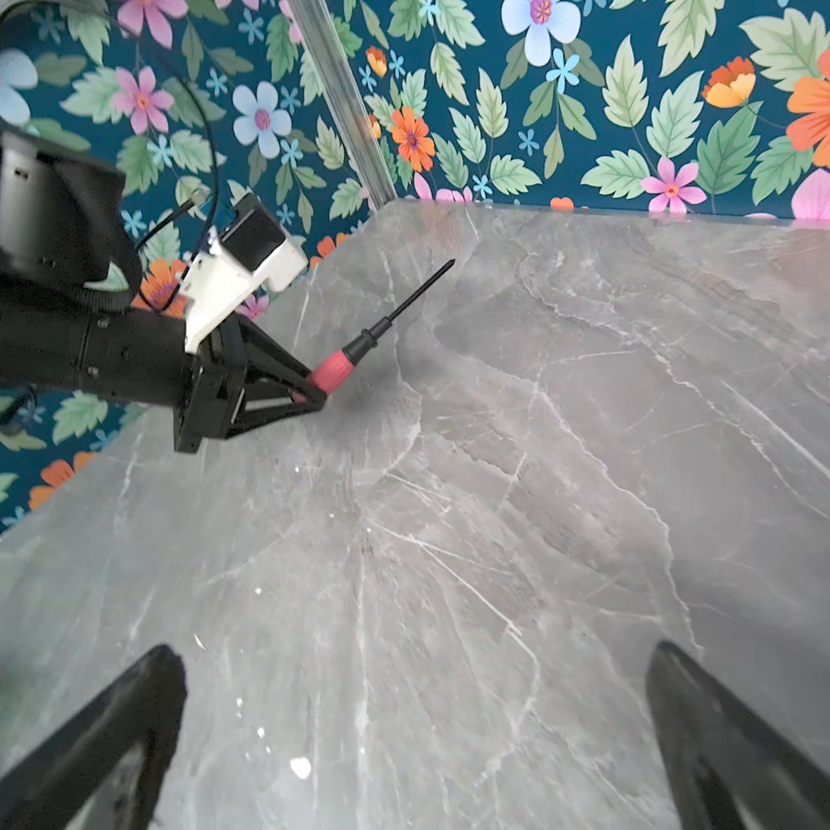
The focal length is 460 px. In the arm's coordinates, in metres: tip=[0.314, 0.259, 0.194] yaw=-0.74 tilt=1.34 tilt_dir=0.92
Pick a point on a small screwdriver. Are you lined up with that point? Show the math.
Small screwdriver: at (330, 375)
Where the gripper would land if lowered straight down: below the image
Error right in the image: about -0.094 m
Error up in the image: about 0.245 m
Image right, in the arm's axes = (cos(yaw), sin(yaw)) = (cos(-0.74), sin(-0.74)) = (0.738, -0.674)
Image up, in the arm's axes = (-sin(yaw), cos(yaw)) = (0.674, 0.738)
Move = error right * image right + error up * image up = -0.094 * (0.738, -0.674) + 0.245 * (0.674, 0.738) = (0.096, 0.244) m
New position = tip + move = (0.314, 0.259) + (0.096, 0.244) = (0.410, 0.503) m
Length of the move = sqrt(0.096^2 + 0.244^2) = 0.262 m
Lined up (within 0.02 m)? 0.262 >= 0.02, so no
